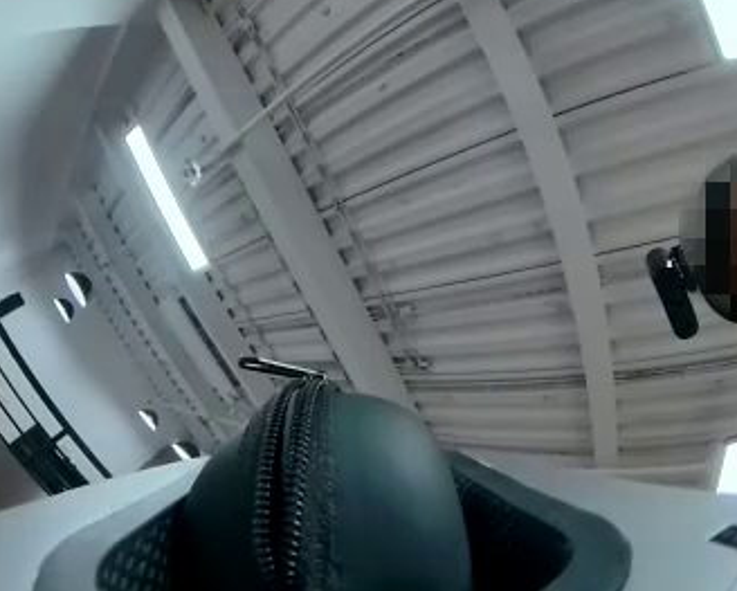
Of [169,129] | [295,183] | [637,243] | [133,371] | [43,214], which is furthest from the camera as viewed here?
[133,371]

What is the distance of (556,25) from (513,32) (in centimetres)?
33.6

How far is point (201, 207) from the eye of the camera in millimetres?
3036

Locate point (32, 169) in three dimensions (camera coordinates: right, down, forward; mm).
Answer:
(-3839, -1428, 2678)

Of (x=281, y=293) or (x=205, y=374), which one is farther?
(x=205, y=374)

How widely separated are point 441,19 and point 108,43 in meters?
2.610

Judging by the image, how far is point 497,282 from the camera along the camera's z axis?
2025mm

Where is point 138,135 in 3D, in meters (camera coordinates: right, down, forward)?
(-1.689, -1.180, 2.024)

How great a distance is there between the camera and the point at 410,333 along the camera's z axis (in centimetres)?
259.3

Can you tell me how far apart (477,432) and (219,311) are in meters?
2.978

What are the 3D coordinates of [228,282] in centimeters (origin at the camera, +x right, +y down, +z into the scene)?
(-150.7, -13.9, 344.6)

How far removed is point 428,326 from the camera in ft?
8.112

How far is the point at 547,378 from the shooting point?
7.175 ft

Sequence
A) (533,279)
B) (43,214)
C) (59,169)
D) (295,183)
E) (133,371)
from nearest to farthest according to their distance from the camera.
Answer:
(533,279)
(295,183)
(59,169)
(43,214)
(133,371)

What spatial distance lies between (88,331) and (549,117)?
7.969 metres

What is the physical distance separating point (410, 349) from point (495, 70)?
199.9 cm

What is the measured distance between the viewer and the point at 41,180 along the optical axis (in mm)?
3007

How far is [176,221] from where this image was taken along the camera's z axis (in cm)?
227.6

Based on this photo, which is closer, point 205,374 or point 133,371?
point 205,374

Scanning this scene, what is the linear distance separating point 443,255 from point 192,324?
3.117 metres

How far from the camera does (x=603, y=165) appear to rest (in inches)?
56.23

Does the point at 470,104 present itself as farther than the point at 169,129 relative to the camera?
No

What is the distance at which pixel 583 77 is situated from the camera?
1275 millimetres
